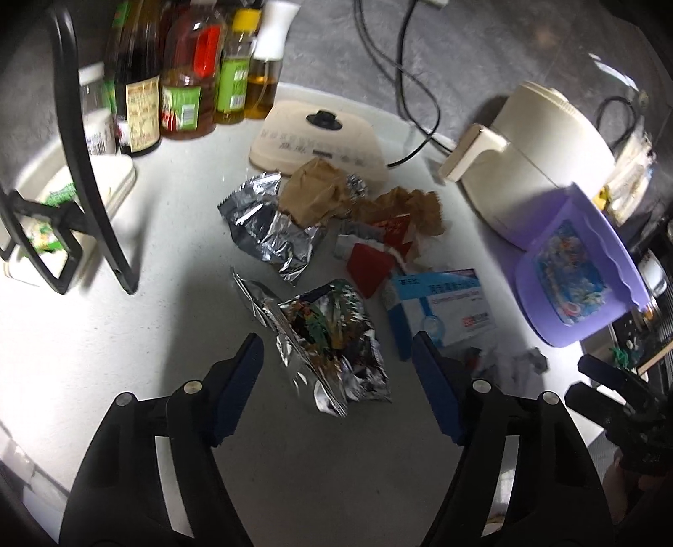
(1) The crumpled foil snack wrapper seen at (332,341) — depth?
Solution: 135 millimeters
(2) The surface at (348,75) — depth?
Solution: 364 millimeters
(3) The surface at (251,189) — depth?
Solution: 192 millimeters
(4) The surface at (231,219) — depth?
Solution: 189 millimeters
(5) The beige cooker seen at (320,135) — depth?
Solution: 318 millimeters
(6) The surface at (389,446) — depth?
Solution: 146 millimeters
